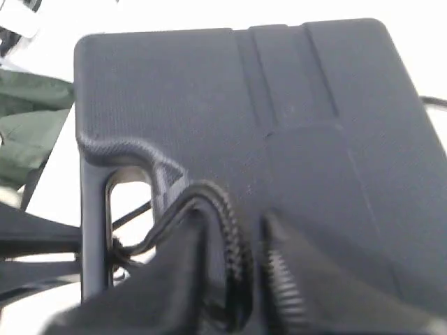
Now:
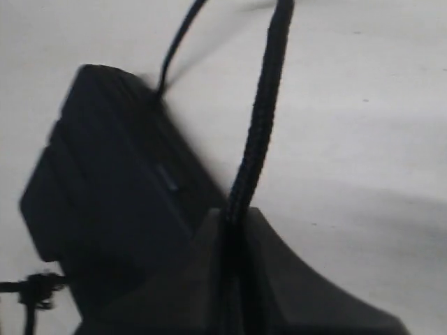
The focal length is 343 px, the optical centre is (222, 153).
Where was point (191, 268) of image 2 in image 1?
on the gripper
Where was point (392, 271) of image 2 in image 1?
out of view
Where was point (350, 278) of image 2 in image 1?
out of view
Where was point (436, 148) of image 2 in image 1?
out of view
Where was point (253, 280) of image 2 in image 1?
on the gripper
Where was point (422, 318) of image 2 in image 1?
out of view
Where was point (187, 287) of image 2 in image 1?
on the gripper
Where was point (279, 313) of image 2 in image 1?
on the gripper
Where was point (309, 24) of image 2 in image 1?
out of view
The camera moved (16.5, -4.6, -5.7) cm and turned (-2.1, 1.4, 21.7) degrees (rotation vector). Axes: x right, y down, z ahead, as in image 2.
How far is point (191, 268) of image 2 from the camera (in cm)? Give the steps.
Same point in image 1: it moves with the camera, so can't triangulate
Depth by eye ≈ 7.7 cm
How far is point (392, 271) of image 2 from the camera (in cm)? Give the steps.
Same point in image 1: out of view, so can't triangulate
Depth by eye ≈ 20.4 cm
